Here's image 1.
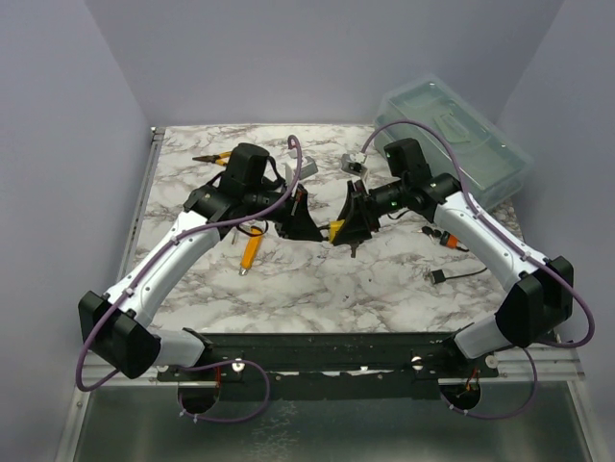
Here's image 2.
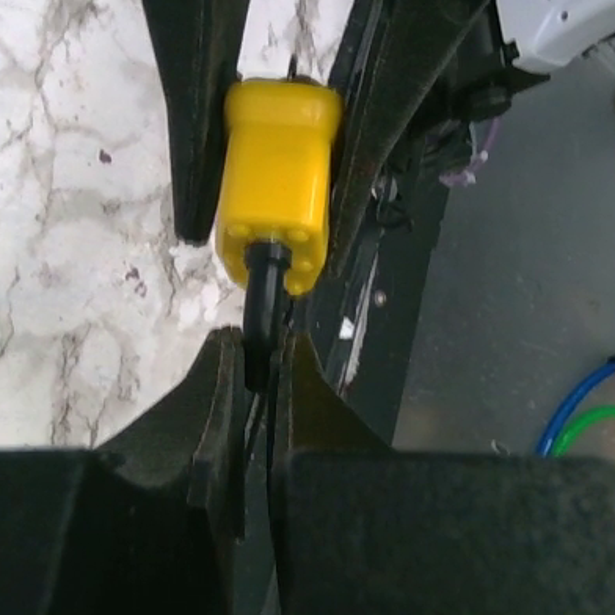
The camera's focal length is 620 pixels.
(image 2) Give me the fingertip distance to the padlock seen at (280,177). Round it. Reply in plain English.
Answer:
4 centimetres from the fingertips.
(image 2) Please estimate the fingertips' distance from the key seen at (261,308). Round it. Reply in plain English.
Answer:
Estimated at 2 centimetres.
